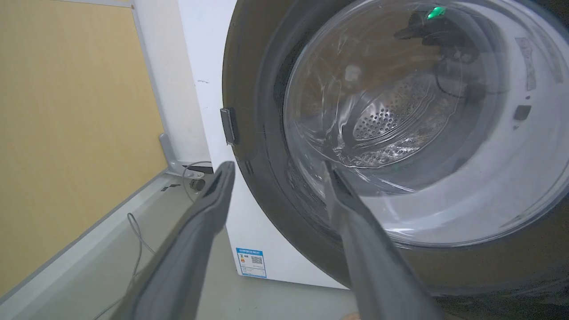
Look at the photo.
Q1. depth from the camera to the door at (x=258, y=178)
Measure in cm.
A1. The depth of the door at (x=258, y=178) is 38 cm.

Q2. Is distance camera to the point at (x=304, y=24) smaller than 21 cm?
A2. nope

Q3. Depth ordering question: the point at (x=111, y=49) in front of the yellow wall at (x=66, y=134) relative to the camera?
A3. nope

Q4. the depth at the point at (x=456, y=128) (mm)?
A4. From the lens, the point at (x=456, y=128) is about 339 mm away.

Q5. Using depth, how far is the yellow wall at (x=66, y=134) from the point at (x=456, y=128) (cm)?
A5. The point at (x=456, y=128) lies at a distance from the yellow wall at (x=66, y=134) of about 99 cm.

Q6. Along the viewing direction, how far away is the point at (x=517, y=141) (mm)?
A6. From the lens, the point at (x=517, y=141) is about 316 mm away.

